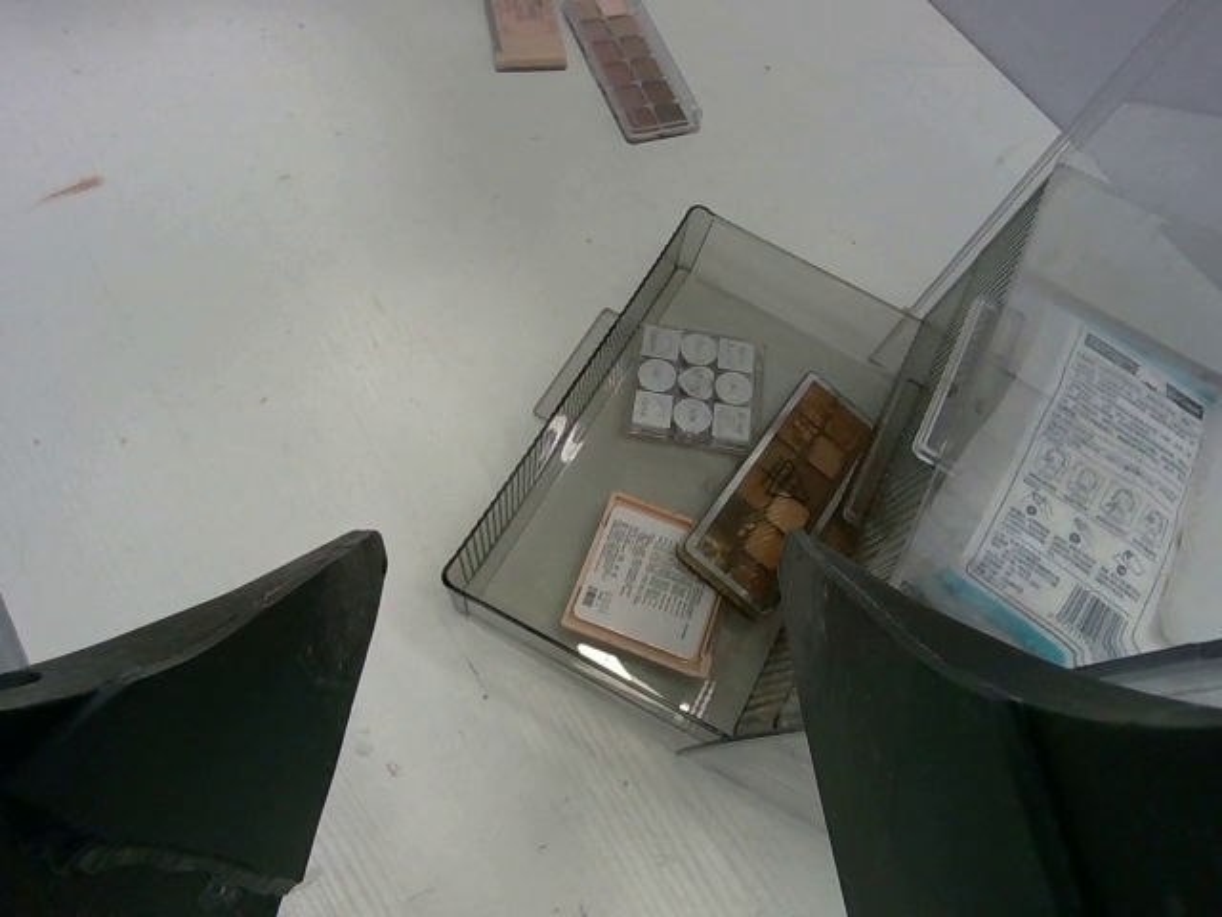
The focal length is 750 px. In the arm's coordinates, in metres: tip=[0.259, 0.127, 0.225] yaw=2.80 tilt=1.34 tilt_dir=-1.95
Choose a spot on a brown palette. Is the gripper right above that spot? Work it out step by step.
Brown palette: pixel (638, 77)
Spot straight below the gripper: (524, 704)
Gap right in the picture ≈ 0.050 m
Gap up in the picture ≈ 0.397 m
Picture right, in the arm's axes = (cos(yaw), sin(yaw)) = (cos(2.80), sin(2.80)) = (-0.942, 0.335)
Picture up, in the arm's axes = (-sin(yaw), cos(yaw)) = (-0.335, -0.942)
Move = gap right × picture right + gap up × picture up = 0.050 × (-0.942, 0.335) + 0.397 × (-0.335, -0.942) = (-0.180, -0.357) m
New position = tip + move = (0.259, 0.127) + (-0.180, -0.357) = (0.079, -0.230) m
Length of the move = √((-0.180)² + (-0.357)²) = 0.400 m
Lined up (within 0.02 m)? 0.400 ≥ 0.02, so no
